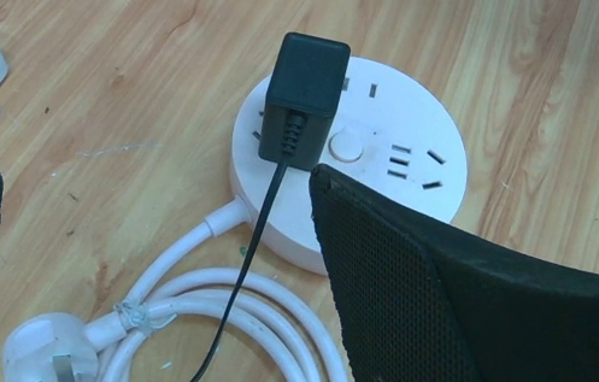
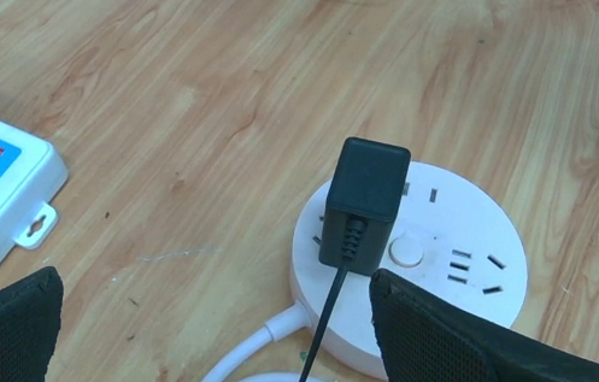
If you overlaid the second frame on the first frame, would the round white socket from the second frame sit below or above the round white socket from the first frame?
below
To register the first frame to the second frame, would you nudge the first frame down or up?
down
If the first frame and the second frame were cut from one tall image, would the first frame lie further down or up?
down
